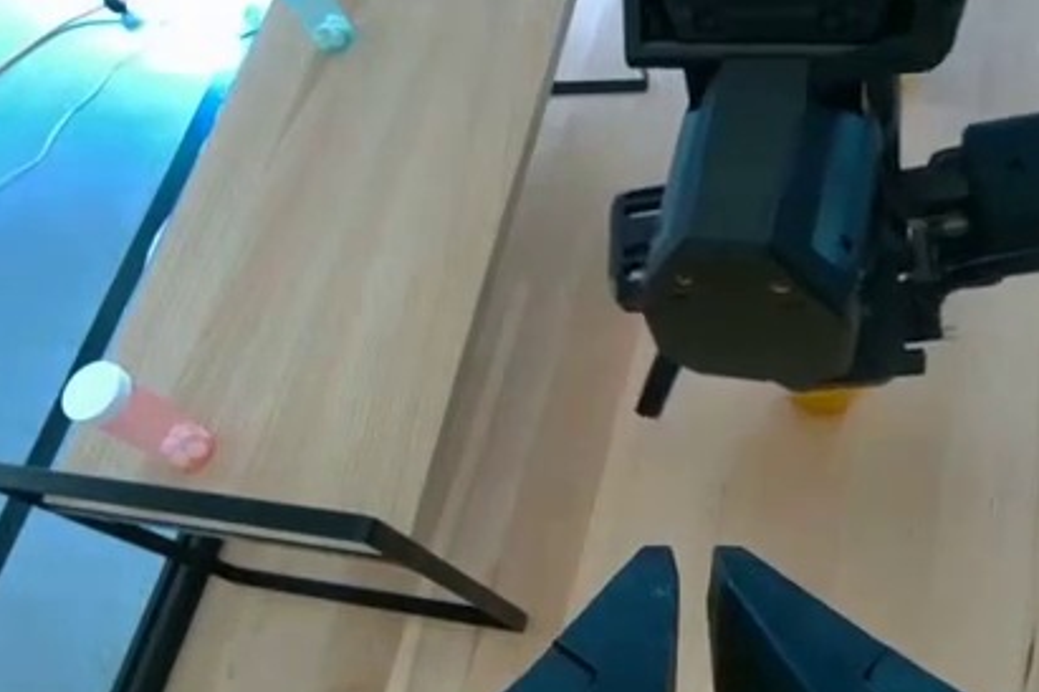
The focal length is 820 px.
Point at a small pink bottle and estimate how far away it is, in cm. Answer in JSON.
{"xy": [107, 405], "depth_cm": 32.4}
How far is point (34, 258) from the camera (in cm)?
185.9
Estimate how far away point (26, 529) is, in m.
1.57
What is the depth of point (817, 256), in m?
0.20
